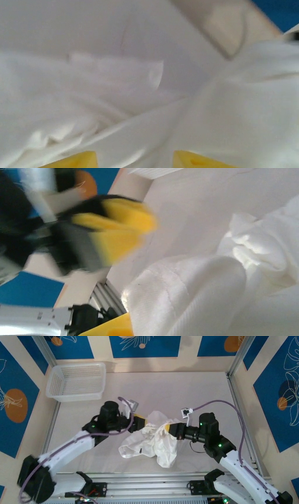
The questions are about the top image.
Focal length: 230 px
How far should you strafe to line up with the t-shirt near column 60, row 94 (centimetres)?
I'd say 10.3 cm to the left.
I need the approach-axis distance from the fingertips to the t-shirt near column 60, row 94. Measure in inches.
Still 8.4 in.
